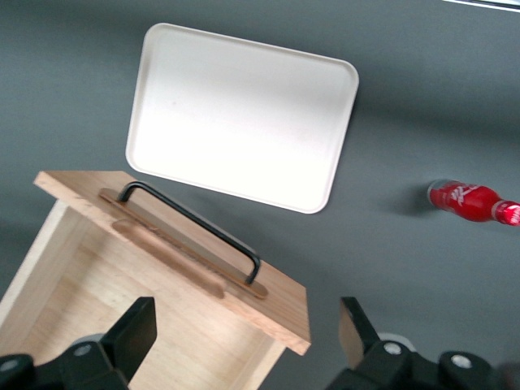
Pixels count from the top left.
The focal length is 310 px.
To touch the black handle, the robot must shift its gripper 128 mm to the left, 40 mm up and 172 mm forward.
